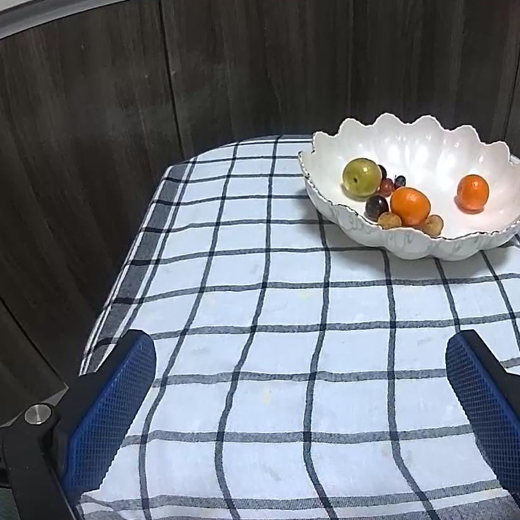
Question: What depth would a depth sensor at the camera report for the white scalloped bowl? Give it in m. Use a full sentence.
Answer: Relative to the camera, the white scalloped bowl sits at a depth of 0.535 m.

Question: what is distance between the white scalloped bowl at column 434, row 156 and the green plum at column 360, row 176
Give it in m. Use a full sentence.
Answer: Taking depth into account, the white scalloped bowl at column 434, row 156 and the green plum at column 360, row 176 are 0.145 m apart.

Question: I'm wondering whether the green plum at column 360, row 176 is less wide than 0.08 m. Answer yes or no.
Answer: yes

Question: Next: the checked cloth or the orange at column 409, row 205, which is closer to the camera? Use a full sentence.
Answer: Of the checked cloth and the orange at column 409, row 205, the camera is closer to the checked cloth.

